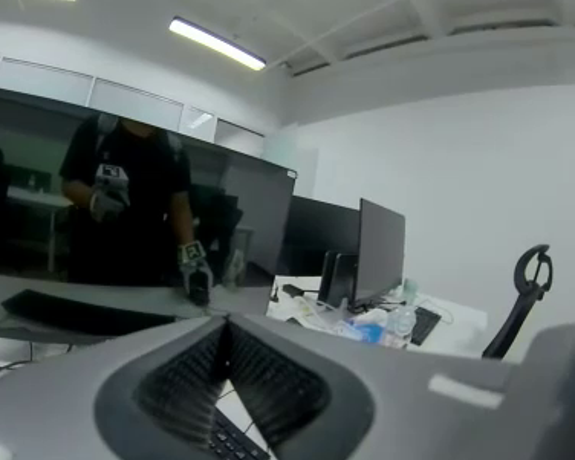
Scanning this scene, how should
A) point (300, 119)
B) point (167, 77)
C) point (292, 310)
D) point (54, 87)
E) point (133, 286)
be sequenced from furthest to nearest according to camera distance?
point (300, 119) > point (167, 77) > point (54, 87) > point (292, 310) > point (133, 286)

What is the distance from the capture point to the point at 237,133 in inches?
122.68

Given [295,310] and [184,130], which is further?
[184,130]

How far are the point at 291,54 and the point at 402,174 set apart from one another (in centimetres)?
177.6

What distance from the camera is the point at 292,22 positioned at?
2.227 metres

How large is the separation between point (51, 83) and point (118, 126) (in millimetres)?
2791

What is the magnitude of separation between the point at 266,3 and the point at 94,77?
2.167 meters

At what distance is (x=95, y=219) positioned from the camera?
23.8cm

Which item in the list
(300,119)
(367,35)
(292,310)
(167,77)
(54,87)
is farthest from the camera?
(300,119)

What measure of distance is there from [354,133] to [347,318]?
241.8 centimetres

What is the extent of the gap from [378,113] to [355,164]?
0.645 metres

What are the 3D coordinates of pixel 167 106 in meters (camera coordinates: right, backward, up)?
(-1.388, -2.276, 1.519)

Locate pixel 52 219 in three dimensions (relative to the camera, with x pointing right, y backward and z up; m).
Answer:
(-0.296, -0.197, 0.006)

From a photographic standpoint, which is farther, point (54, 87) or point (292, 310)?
point (54, 87)

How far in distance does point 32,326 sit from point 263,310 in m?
0.437

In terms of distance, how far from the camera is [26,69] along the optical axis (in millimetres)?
1033

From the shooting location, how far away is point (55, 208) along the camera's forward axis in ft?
0.648

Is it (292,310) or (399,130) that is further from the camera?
(399,130)

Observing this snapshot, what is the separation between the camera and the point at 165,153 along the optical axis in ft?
0.964

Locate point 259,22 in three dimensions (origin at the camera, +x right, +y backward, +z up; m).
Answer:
(-0.186, -2.302, 2.657)

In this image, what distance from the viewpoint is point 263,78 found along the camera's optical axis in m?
3.168

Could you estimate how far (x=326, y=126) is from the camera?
3.033 metres

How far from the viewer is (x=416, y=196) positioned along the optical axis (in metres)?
2.229
